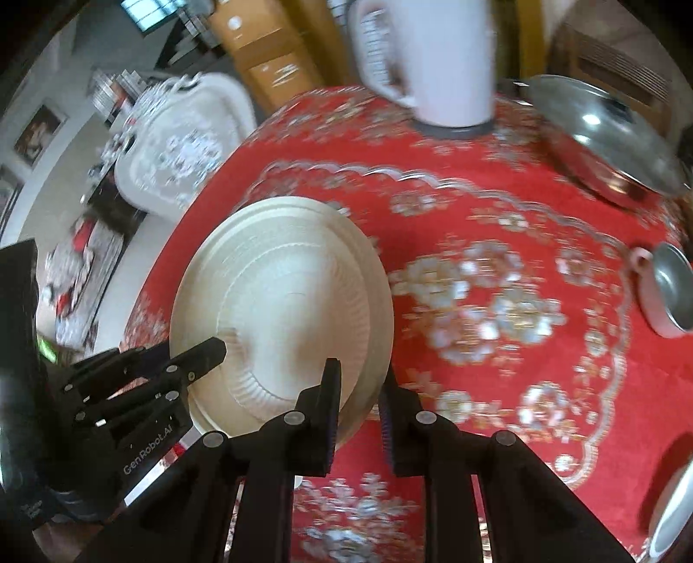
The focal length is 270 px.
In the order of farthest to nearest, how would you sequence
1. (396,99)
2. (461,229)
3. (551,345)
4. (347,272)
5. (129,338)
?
1. (129,338)
2. (396,99)
3. (461,229)
4. (551,345)
5. (347,272)

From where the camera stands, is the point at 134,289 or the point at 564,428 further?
the point at 134,289

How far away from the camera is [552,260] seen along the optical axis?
8.45 inches

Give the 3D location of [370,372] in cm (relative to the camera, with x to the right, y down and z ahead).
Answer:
(0.7, 3.1, 10.8)

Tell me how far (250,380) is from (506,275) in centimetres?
23.9

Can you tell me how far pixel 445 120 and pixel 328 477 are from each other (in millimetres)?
451

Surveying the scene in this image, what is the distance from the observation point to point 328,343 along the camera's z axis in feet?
0.507

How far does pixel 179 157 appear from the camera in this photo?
1.999 ft

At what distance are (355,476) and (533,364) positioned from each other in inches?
7.33

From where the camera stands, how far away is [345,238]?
135 millimetres

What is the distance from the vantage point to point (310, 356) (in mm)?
159

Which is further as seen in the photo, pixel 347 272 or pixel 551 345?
pixel 551 345

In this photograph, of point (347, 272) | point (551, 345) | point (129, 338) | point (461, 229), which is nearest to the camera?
point (347, 272)

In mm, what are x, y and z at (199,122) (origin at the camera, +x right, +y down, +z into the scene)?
(-460, -524, 571)

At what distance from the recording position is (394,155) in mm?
331

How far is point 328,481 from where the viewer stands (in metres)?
0.205

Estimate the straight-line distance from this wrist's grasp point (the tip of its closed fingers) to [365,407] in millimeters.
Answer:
26

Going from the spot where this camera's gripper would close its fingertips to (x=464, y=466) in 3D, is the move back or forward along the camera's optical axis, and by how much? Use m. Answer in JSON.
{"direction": "back", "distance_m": 0.073}

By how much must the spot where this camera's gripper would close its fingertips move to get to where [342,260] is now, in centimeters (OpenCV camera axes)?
(-0.7, -5.7, 1.5)

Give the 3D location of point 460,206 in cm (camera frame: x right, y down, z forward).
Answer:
(12.0, -10.2, 26.9)

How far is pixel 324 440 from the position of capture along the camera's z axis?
2.94 inches

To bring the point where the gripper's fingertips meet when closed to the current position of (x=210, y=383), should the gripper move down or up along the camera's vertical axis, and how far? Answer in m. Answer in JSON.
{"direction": "down", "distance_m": 0.022}

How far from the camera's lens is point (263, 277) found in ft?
0.565

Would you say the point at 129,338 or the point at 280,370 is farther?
the point at 129,338

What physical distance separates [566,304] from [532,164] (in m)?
0.197

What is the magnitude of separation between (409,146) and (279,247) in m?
0.280

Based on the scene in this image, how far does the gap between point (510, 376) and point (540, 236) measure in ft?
0.497
